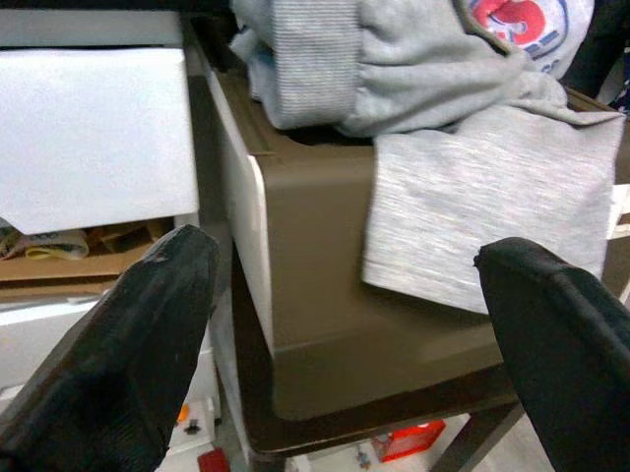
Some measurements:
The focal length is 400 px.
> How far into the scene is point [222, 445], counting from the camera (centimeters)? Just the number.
79.5
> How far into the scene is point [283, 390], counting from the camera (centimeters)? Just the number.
29.3
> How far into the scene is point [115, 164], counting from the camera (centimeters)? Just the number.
33.2
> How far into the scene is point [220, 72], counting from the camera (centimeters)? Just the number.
32.5
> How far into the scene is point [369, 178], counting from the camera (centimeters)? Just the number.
24.3
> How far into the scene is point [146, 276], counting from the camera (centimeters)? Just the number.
7.1
